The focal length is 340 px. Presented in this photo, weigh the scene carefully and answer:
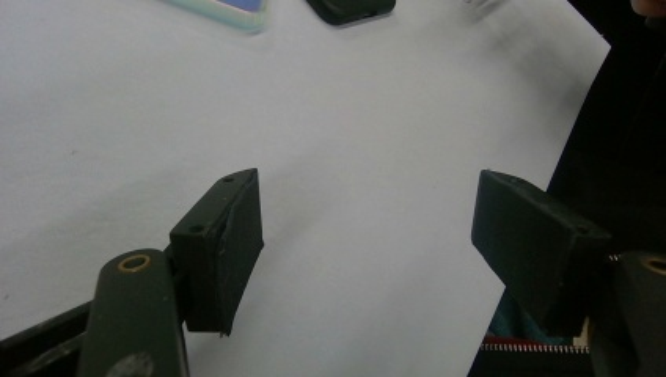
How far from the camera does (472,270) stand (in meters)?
0.19

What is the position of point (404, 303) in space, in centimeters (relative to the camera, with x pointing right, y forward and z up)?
(3.4, 16.5, -5.6)

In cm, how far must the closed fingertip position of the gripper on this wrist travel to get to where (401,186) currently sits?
8.9

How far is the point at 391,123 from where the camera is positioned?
215 millimetres

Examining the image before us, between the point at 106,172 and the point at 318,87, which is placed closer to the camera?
the point at 106,172

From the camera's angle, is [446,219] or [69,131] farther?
[446,219]

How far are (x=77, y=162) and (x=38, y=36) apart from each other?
61 mm

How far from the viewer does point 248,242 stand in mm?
92

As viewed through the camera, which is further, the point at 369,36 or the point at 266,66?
the point at 369,36

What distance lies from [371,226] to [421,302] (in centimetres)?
4.5

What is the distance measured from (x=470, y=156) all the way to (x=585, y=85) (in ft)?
0.81

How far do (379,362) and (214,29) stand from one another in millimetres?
187

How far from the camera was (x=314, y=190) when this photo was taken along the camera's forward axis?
170mm

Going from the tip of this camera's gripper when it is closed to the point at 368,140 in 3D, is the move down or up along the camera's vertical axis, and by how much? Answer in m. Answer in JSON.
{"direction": "up", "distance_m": 0.030}

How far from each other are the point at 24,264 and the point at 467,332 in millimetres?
187

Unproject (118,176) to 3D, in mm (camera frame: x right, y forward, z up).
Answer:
(-85, 134, 5)

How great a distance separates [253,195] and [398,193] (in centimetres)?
11.2

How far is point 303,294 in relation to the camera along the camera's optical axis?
0.479 ft

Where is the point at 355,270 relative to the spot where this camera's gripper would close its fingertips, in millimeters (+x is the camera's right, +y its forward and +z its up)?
(1, 49, -37)

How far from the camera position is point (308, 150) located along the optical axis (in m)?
0.18

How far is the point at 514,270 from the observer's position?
3.34 inches

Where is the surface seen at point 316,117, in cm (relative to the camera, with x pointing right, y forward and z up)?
(-0.9, 19.0, 4.0)

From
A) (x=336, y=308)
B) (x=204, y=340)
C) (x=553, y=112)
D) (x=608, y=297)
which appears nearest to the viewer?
(x=608, y=297)

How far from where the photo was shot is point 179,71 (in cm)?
16.5

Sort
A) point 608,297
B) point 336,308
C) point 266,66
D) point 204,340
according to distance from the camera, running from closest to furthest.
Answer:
point 608,297 < point 204,340 < point 336,308 < point 266,66

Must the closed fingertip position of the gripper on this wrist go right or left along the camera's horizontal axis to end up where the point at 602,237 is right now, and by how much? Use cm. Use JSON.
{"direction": "right", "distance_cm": 4.3}

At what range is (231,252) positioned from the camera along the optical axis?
0.08 m
